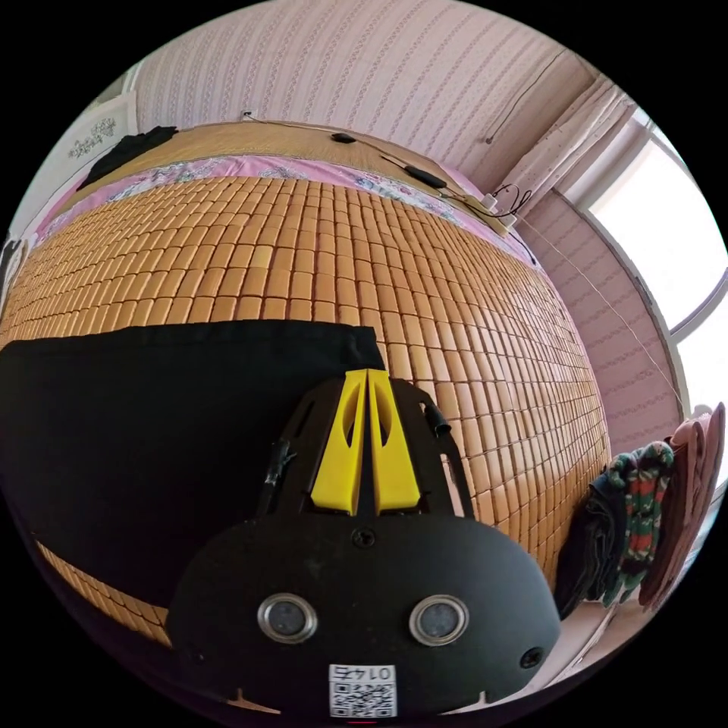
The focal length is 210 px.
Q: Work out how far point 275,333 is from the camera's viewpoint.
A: 16.7 cm
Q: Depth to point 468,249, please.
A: 37.3 cm
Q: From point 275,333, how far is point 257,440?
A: 8.7 cm
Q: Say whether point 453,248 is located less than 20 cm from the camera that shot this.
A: no
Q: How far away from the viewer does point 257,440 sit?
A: 13.2 cm
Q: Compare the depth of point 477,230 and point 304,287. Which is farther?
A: point 477,230
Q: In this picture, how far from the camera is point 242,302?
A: 17.2 cm
